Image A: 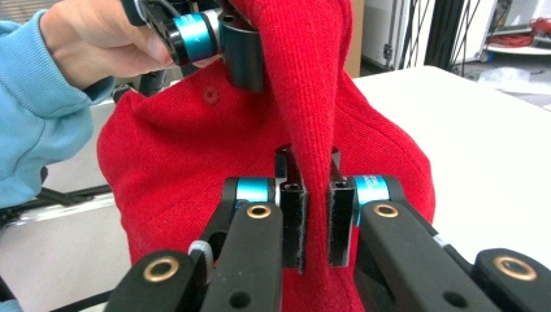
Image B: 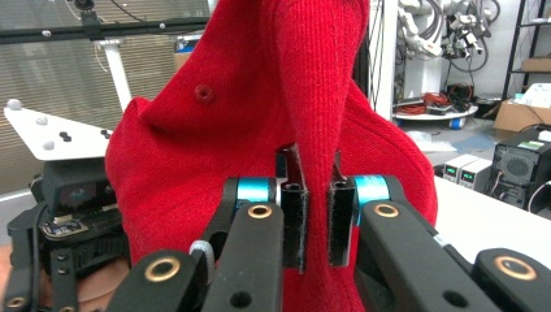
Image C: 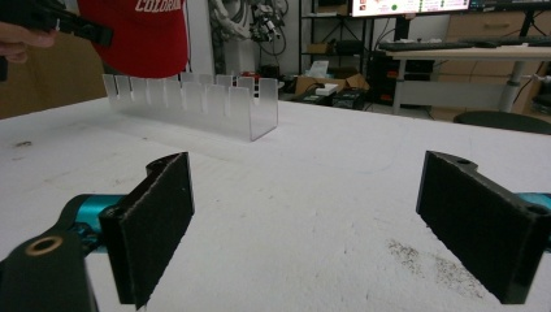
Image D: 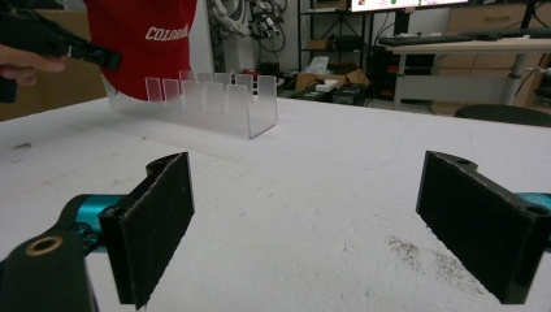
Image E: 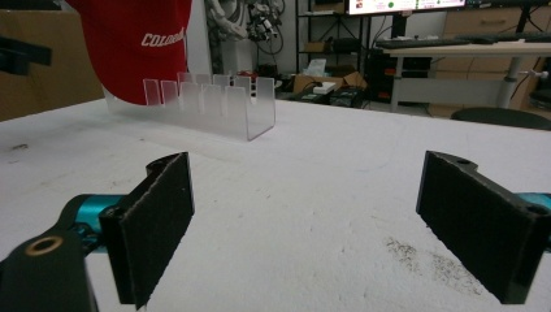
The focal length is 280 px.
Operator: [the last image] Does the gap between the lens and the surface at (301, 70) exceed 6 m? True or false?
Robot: false
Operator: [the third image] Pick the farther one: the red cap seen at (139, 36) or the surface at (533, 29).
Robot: the surface at (533, 29)
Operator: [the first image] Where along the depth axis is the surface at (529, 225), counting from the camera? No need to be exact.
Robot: 0.25 m
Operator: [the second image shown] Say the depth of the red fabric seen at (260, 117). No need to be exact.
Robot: 0.13 m
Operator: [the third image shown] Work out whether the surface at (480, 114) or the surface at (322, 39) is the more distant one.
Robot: the surface at (322, 39)
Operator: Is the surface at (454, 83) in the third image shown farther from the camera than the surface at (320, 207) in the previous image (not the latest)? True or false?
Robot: true
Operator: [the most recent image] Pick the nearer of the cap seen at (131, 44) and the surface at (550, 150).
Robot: the surface at (550, 150)
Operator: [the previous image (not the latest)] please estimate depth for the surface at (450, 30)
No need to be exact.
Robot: 2.06 m
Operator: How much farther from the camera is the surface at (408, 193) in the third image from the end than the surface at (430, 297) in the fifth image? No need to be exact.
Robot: 0.09 m
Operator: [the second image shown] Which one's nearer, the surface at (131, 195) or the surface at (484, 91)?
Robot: the surface at (131, 195)
